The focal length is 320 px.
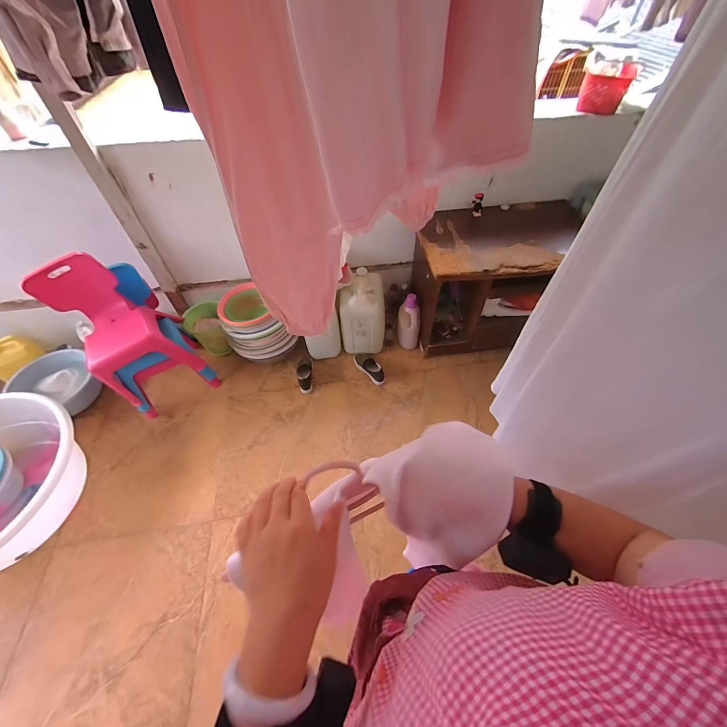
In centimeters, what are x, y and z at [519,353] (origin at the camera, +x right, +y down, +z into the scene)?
(41.0, -2.5, 83.0)

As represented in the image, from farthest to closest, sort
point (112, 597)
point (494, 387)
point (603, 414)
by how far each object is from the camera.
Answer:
1. point (112, 597)
2. point (494, 387)
3. point (603, 414)

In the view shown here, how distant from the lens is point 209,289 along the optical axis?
69.56 inches

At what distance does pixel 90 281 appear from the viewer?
1331 millimetres

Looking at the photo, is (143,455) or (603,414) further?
(143,455)

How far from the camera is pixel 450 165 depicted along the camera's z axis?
28.3 cm

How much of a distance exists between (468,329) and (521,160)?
0.806m

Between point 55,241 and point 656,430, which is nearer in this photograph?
point 656,430

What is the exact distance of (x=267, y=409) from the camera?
1.635 metres

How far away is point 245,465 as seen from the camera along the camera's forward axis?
1.455 m

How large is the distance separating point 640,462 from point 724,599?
36.1 cm

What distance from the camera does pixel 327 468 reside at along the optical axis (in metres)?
0.341

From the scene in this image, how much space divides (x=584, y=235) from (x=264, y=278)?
600 millimetres

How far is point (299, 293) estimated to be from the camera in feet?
2.151

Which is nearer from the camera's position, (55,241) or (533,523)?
(533,523)

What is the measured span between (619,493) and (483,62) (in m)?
0.617

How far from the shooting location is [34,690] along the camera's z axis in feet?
3.314

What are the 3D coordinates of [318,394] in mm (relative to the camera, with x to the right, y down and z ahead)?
(-232, 165, 1678)

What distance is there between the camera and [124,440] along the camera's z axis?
1.584m

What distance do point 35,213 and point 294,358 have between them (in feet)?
4.300

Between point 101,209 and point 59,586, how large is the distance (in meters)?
1.563

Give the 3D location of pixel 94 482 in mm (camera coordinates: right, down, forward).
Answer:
(-1187, 528, 1441)

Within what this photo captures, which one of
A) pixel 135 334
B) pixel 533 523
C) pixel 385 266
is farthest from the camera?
pixel 385 266
